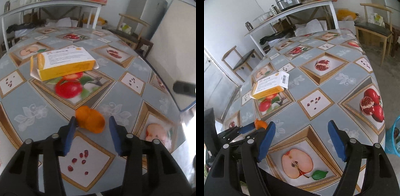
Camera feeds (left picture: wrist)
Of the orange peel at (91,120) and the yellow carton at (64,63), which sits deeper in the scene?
yellow carton

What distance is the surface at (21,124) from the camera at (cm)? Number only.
9.8

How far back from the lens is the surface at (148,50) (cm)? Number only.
130.0

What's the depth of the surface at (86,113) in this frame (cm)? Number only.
11.6

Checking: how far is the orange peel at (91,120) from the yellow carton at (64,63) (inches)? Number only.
4.5

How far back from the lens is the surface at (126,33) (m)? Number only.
1.070

